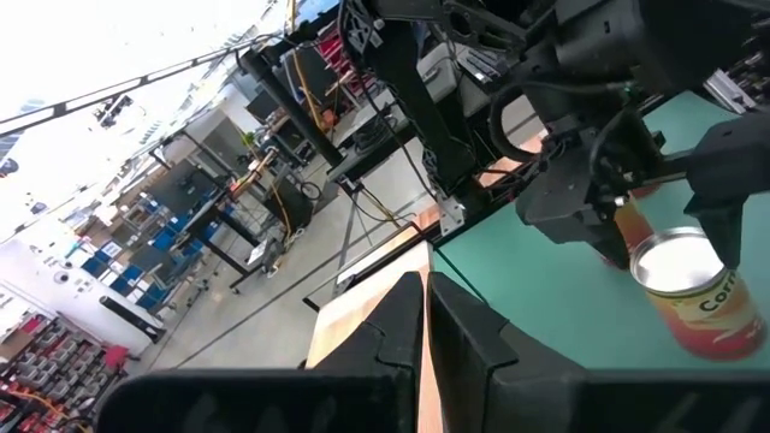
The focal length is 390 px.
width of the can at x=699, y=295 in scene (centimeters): 6.7
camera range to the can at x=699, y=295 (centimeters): 28.9
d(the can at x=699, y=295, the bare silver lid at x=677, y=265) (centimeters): 2.8
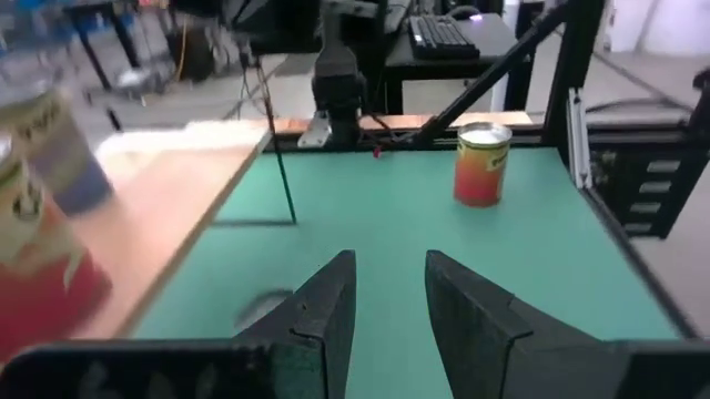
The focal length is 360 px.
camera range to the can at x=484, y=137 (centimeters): 45.9
